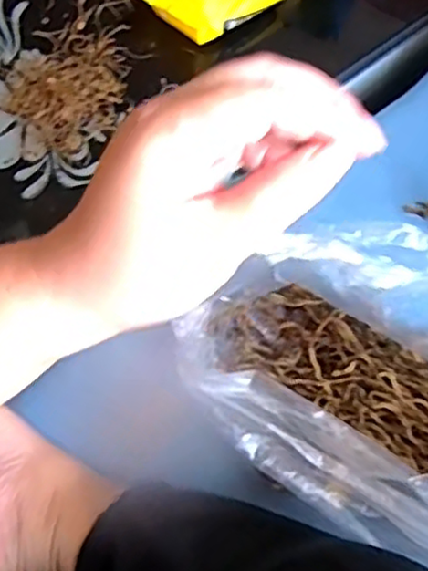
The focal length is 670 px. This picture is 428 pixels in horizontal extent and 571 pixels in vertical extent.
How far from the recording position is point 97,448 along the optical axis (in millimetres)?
551

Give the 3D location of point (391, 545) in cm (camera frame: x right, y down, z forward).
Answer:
(11.2, 16.5, 45.7)

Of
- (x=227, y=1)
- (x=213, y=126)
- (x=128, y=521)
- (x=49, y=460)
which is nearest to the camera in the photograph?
(x=213, y=126)

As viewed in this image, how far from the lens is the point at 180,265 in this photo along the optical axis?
0.226 m

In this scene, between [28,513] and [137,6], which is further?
[137,6]

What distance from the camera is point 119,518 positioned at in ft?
1.603

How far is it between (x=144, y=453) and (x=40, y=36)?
1.302 feet

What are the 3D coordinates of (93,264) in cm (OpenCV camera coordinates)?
(-4.0, -0.7, 22.2)

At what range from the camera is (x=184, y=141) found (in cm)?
21.2

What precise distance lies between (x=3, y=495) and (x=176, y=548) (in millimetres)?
150

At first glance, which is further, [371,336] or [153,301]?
[371,336]

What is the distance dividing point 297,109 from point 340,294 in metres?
0.316

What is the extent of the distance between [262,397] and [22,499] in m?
0.207

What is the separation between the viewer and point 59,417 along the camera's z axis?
21.70 inches

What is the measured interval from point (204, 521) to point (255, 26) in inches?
18.19

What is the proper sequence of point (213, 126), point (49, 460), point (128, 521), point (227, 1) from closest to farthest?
point (213, 126) → point (128, 521) → point (49, 460) → point (227, 1)

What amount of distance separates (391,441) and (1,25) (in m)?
0.509

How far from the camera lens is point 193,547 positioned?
447mm

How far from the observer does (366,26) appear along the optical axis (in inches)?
32.03

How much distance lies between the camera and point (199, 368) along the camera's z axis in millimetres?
442

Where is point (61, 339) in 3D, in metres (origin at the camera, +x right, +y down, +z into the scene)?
(-0.056, 0.020, 0.247)

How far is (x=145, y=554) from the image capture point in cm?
46.1

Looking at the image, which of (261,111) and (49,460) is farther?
(49,460)
